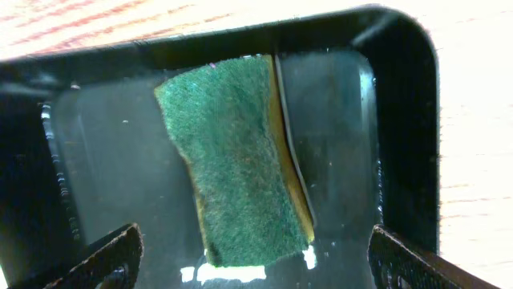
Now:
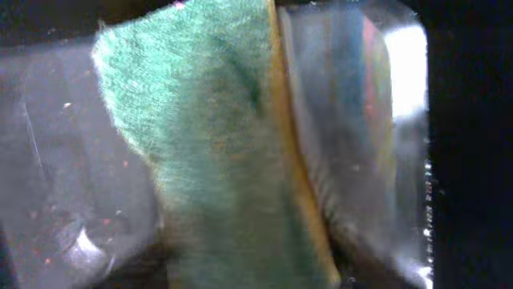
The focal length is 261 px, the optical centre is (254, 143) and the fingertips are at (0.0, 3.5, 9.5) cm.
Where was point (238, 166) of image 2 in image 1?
[248, 165]
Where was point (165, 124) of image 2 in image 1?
[200, 138]
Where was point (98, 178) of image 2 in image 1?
[147, 173]
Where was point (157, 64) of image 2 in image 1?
[198, 101]
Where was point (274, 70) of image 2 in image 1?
[271, 102]
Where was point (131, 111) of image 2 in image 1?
[180, 130]
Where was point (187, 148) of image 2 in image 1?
[214, 153]
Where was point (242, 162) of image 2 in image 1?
[251, 162]
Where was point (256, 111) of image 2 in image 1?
[260, 130]
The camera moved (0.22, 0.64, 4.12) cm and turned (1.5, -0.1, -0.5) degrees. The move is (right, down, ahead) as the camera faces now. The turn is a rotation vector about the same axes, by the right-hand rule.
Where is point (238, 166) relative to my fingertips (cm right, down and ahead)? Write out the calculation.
Same point in image 1: (248, 165)
Lens distortion: small
Corrected for the turn = (248, 165) rotated by (-1.5, 0.1, 0.5) degrees = (248, 172)
Shift in x = 248 - 238 = 10 px
Pixels from centre = 248 - 254 = -6 px
Depth = (focal length · move right - pixels from centre · move ahead) / shift = (261 · 0.22 - (-6) · 4.12) / 10 = (57.42 - (-24.72)) / 10 = 82.14 / 10 = 8.2 cm
Right of the camera = (x - centre x) · depth / focal length = (238 - 254) · 8.2 / 261 = -0.5 cm
Down from the camera = (y - centre y) · depth / focal length = (166 - 143) · 8.2 / 261 = 0.7 cm
From the fingertips = (right, down, depth) - fingertips = (-0.5, 0.7, 8.2) - (0.0, 3.5, 9.5) = (-0.5, -2.8, -1.3) cm
Between the fingers? no
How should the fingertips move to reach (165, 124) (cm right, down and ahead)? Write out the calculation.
Same point in image 1: (200, 138)
Lens distortion: small
Corrected for the turn = (200, 138) rotated by (-1.5, 0.1, 0.5) degrees = (201, 144)
Shift in x = 201 - 165 = 36 px
Pixels from centre = 201 - 254 = -53 px
Depth = (focal length · move right - pixels from centre · move ahead) / shift = (261 · 0.22 - (-53) · 4.12) / 36 = (57.42 - (-218.36)) / 36 = 275.78 / 36 = 7.7 cm
Right of the camera = (x - centre x) · depth / focal length = (165 - 254) · 7.7 / 261 = -2.6 cm
Down from the camera = (y - centre y) · depth / focal length = (124 - 143) · 7.7 / 261 = -0.6 cm
From the fingertips = (right, down, depth) - fingertips = (-2.6, -0.6, 7.7) - (0.0, 3.5, 9.5) = (-2.6, -4.1, -1.8) cm
Between the fingers? no
